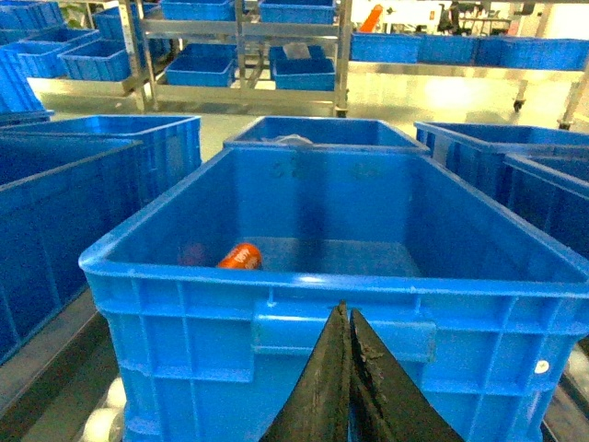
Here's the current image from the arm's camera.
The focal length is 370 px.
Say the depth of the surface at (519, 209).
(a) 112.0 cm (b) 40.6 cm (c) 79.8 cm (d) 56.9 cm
(d) 56.9 cm
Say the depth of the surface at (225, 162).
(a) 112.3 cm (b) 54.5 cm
(b) 54.5 cm
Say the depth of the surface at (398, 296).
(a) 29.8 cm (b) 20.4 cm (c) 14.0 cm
(b) 20.4 cm
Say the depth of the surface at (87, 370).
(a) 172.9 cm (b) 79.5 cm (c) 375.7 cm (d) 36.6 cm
(d) 36.6 cm
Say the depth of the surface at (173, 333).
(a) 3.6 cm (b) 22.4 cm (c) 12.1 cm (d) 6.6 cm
(b) 22.4 cm
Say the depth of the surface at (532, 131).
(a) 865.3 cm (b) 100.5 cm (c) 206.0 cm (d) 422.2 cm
(b) 100.5 cm
